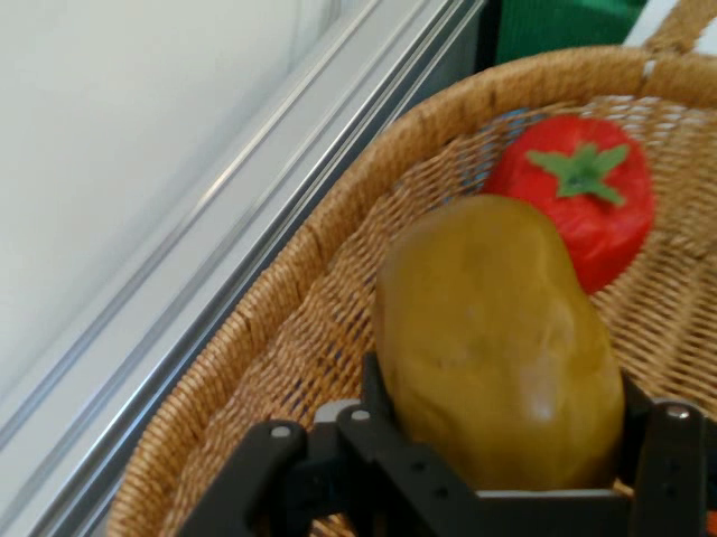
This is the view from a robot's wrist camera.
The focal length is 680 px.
**dist the green stalk at [582, 175] to the surface at [305, 357]? Round it. Answer in a sentence.**
My estimate is 13 centimetres.

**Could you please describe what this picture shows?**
The picture shows a black gripper at a smooth brownish-yellow object resembling a potato, above a woven basket that also holds a red tomato-like object with a green top, beside a white surface with metallic edging.

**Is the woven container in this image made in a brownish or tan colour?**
Yes, it is tan-brown.

**What's the range from the camera to the smooth brownish-yellow potato at [497, 348]? Round it. Answer in a sentence.**
It's 14 centimetres away.

**What distance is there between the surface at [275, 412] and the smooth brownish-yellow potato at [497, 348]? Round it. Tell me briefly.**
Estimated: 16 centimetres.

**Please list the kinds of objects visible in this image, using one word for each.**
Basket, potato, tomato, gripper

**What depth would a depth sensor at the camera report for the green stalk at [582, 175]? Round it. Tell me briefly.**
Approximately 26 centimetres.

